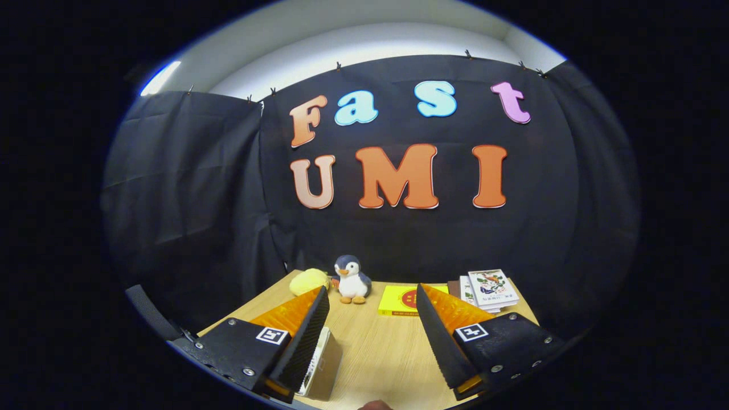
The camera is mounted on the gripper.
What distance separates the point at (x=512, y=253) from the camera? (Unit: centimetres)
The point at (x=512, y=253) has a depth from the camera of 66.1 centimeters.
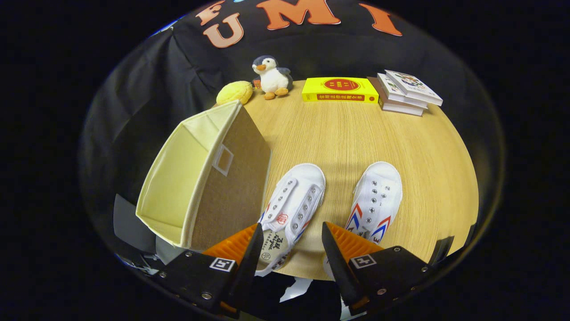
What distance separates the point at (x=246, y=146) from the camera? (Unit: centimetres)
The point at (x=246, y=146) has a depth from the camera of 23.9 centimeters.
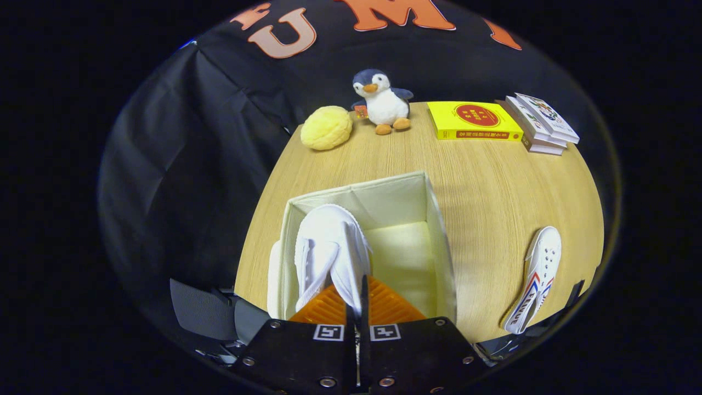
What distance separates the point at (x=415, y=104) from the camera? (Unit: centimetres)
The point at (x=415, y=104) has a depth from the camera of 52.1 centimeters.
